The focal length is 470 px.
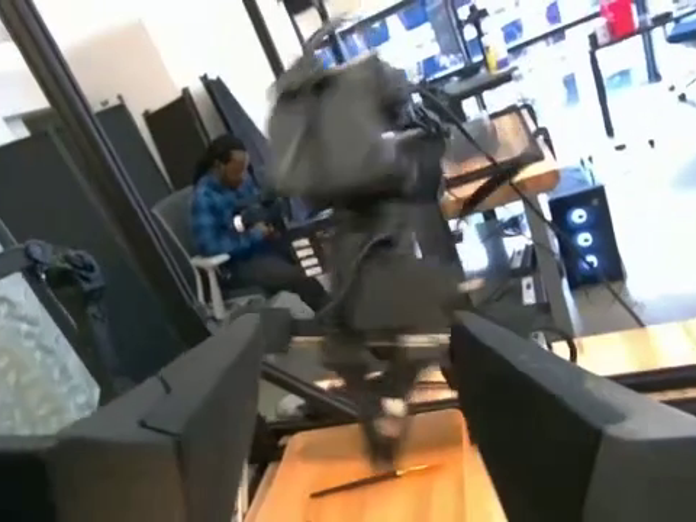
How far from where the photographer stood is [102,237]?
285.1cm

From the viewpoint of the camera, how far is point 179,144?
13.062 ft

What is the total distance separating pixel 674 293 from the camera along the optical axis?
1.973m

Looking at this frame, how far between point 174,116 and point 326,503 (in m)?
3.959

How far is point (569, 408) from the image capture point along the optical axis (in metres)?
0.068

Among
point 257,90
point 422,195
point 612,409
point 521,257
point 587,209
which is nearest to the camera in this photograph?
point 612,409

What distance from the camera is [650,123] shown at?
3606mm

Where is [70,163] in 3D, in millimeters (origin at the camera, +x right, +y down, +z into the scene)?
(-1679, -592, 2750)

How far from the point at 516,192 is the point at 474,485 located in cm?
109.0

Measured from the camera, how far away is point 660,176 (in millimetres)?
2939

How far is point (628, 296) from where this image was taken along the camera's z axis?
6.765 feet

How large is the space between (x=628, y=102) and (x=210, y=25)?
3.639 m

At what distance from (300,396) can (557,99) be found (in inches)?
156.43

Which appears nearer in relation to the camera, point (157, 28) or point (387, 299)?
point (387, 299)

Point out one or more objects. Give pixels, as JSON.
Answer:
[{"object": "person", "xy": [222, 210]}]

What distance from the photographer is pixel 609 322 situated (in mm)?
1920

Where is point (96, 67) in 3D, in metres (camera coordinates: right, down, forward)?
(-2.174, -1.674, 3.932)

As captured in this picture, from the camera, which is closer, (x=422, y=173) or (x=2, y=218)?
(x=422, y=173)
